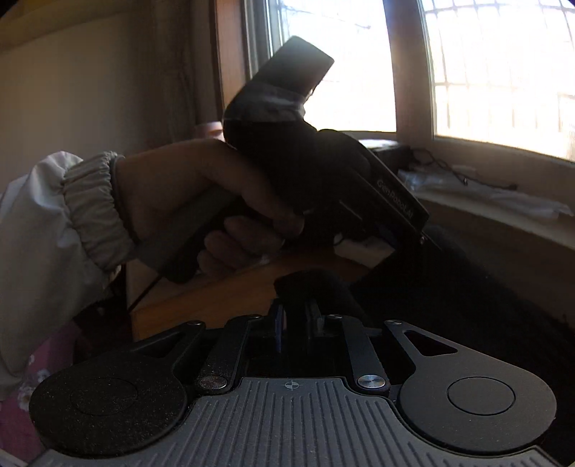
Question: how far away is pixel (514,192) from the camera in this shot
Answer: around 13in

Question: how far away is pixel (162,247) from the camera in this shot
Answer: around 6in

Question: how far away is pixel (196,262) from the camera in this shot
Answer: around 6in

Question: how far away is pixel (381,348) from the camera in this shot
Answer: around 3in

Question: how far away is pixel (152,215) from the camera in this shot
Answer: around 6in

